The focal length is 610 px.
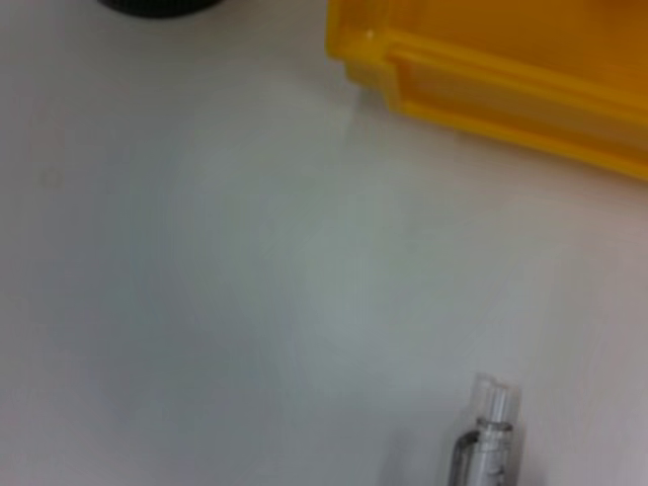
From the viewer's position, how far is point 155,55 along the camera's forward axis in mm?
214

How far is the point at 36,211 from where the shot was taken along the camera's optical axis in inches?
8.37

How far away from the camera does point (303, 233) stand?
20.4 cm

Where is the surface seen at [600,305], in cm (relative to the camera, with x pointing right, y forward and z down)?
(8.5, 19.4, 1.9)

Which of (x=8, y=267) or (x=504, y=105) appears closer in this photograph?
(x=504, y=105)

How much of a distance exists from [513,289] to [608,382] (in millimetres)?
40

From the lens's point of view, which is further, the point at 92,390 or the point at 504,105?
the point at 92,390

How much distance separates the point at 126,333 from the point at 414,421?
3.91 inches

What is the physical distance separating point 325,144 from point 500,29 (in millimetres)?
68

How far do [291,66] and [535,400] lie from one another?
135 mm

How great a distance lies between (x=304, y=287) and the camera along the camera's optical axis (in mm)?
203

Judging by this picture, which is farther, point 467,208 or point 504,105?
point 467,208

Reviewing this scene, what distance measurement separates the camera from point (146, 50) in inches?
8.44

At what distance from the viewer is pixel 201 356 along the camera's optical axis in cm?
20.3

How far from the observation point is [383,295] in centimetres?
20.0

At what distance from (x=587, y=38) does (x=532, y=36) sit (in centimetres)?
1.8

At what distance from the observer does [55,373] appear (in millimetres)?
207

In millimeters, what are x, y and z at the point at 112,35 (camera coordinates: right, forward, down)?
(-76, 216, -73)

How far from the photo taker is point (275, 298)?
0.203 metres

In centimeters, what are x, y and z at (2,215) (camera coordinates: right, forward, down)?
(-11.3, 21.3, -1.0)

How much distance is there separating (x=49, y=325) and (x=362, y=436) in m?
0.111
